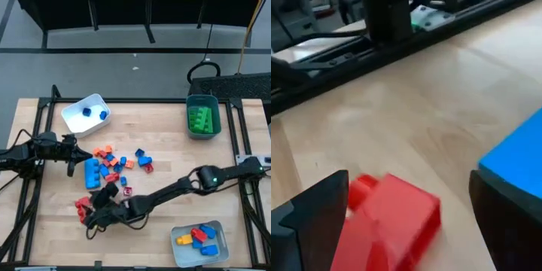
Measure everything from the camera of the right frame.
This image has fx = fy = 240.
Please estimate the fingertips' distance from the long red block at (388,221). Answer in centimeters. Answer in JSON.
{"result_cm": 3.7}
